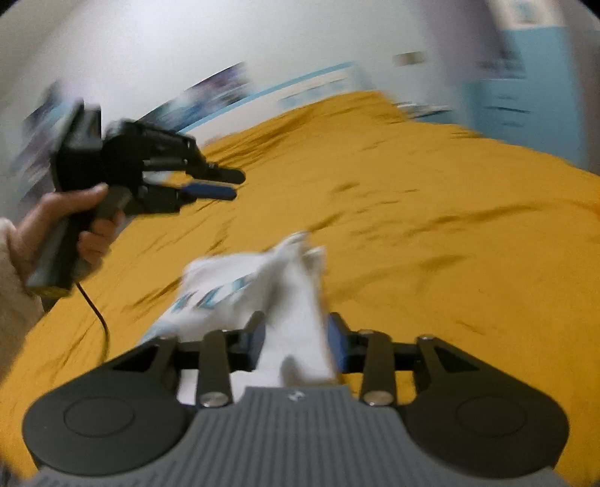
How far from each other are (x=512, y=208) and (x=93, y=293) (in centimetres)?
108.9

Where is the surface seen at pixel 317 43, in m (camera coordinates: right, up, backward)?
(0.143, 1.561, -1.686)

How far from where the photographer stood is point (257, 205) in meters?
0.822

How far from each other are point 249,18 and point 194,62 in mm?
560

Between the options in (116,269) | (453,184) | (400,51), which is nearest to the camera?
(453,184)

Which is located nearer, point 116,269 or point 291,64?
point 116,269

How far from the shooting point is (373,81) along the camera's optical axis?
180.3 centimetres

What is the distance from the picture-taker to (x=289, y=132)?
1.673 meters

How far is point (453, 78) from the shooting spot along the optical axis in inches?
54.98

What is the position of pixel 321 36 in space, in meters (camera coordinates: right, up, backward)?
(0.175, 1.619, -1.652)

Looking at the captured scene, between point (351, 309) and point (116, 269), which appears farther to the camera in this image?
point (116, 269)

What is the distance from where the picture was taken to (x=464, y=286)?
0.762 feet

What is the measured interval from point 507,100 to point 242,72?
1.940 meters

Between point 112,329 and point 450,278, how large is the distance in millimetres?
604

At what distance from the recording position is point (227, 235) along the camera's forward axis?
68.4cm

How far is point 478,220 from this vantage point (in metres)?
0.322

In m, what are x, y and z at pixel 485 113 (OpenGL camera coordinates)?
(1.429, 1.048, -1.595)

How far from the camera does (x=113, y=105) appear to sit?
1861mm

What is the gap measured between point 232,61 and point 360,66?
0.978 m

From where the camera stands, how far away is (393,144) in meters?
0.857

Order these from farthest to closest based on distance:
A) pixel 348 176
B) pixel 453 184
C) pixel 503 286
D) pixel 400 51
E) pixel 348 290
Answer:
pixel 400 51 > pixel 348 176 > pixel 453 184 > pixel 348 290 > pixel 503 286

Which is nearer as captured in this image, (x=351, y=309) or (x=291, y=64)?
(x=351, y=309)

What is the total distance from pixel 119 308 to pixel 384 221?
60.8cm
